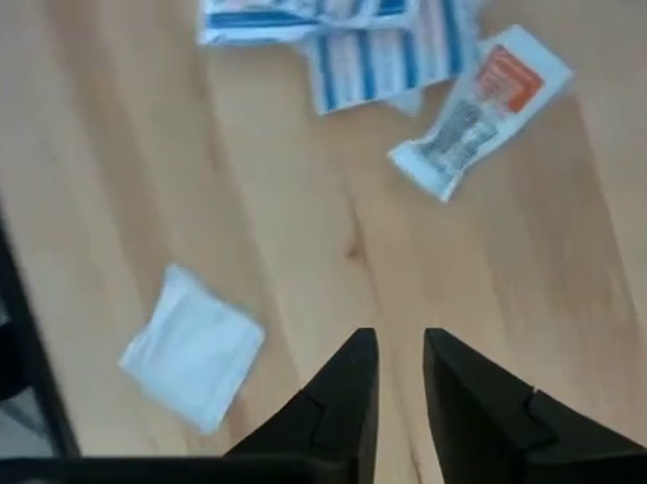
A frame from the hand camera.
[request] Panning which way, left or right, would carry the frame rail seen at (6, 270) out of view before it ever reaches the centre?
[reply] right
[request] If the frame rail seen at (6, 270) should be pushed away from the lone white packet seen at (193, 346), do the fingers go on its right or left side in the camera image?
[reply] right
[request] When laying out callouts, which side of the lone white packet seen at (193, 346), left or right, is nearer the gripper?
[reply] right
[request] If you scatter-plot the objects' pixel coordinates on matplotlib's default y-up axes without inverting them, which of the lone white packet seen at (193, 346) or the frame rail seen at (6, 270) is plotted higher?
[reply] the lone white packet
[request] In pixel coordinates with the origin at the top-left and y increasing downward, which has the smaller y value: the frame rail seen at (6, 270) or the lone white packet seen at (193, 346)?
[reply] the frame rail
